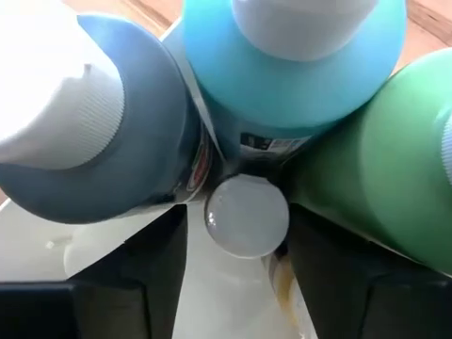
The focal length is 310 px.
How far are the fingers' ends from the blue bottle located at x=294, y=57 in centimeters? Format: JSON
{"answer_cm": 6.5}
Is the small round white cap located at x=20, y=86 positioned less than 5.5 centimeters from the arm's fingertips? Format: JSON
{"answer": false}
